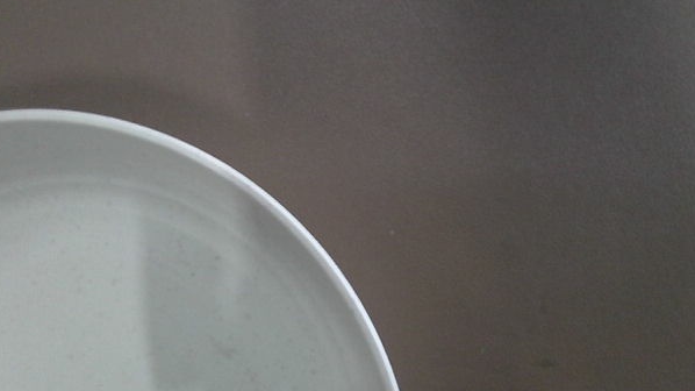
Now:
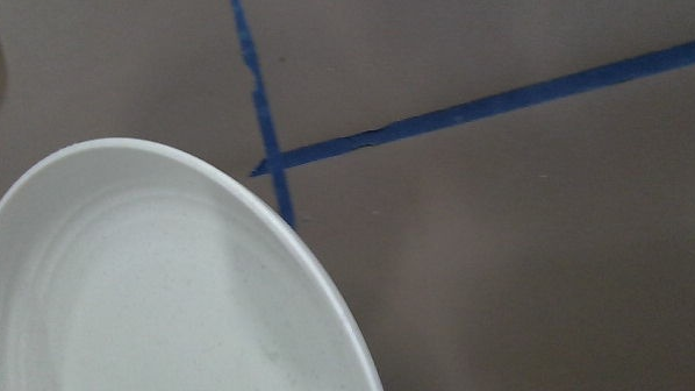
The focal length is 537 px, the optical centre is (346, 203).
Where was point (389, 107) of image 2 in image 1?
out of view
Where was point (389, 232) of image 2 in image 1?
out of view
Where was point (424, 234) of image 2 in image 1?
out of view
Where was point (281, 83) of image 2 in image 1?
out of view
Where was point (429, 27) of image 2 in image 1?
out of view
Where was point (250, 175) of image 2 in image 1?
out of view
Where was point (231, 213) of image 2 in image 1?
moved
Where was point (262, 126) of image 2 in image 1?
out of view
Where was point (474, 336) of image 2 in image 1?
out of view
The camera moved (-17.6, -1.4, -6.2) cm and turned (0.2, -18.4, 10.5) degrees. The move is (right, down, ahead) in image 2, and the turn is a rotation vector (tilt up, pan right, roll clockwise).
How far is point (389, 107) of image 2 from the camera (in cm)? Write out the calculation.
In image 1: out of view, so can't triangulate
Depth by eye ≈ 29.6 cm
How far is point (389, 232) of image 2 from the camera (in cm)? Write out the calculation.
In image 1: out of view, so can't triangulate
Depth by eye ≈ 30.3 cm
